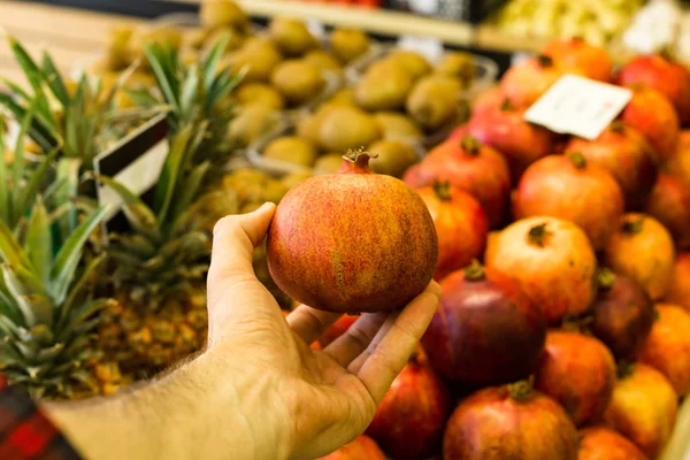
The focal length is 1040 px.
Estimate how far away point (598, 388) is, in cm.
69.4
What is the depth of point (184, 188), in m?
0.83
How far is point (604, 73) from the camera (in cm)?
93.2
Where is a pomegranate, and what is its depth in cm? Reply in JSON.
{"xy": [351, 240], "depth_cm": 56.0}
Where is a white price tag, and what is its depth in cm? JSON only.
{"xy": [579, 106], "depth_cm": 85.3}
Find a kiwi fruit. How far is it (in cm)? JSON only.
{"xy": [346, 129], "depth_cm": 106.2}
